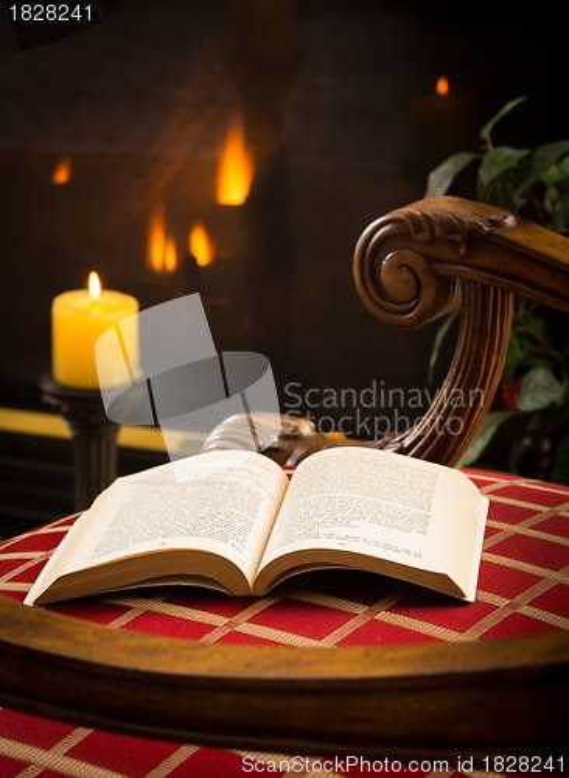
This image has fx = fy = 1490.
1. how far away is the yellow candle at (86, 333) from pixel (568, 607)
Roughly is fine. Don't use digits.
Forty-six centimetres
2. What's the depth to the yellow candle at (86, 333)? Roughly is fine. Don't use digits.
One hundred fourteen centimetres
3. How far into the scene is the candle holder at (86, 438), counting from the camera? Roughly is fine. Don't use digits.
One hundred eighteen centimetres
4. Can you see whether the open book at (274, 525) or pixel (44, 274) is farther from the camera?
Pixel (44, 274)
